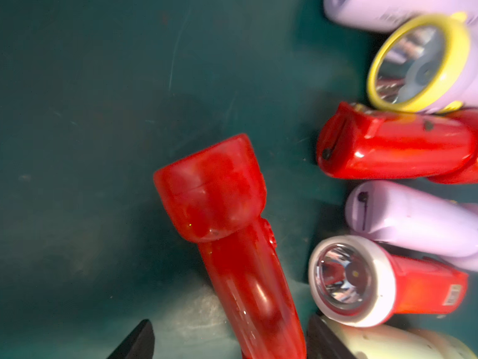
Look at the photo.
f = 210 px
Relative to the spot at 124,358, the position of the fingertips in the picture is higher.
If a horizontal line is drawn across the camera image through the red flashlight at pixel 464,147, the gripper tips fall below it.
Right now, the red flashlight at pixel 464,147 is 16.0 cm from the gripper tips.
